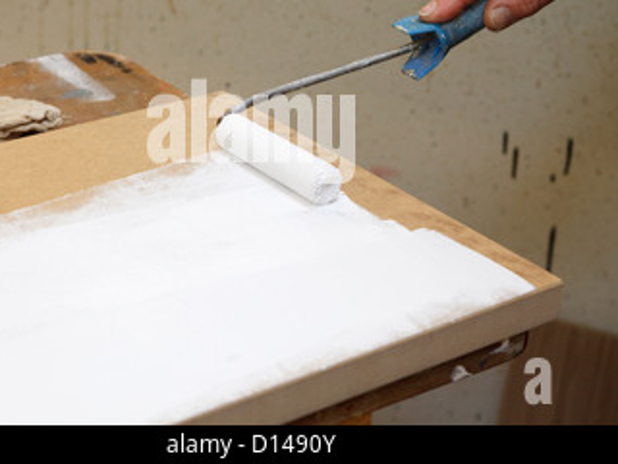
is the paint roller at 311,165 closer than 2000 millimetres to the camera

Yes

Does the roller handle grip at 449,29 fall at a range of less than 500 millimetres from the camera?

No

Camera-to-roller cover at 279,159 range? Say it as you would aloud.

Eight hundred thirty millimetres

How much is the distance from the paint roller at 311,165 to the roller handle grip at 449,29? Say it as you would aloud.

One hundred thirty-two millimetres

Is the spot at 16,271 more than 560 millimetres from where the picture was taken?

Yes

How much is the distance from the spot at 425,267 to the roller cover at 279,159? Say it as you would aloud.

One hundred sixteen millimetres

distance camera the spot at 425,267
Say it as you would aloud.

Seven hundred sixty-three millimetres

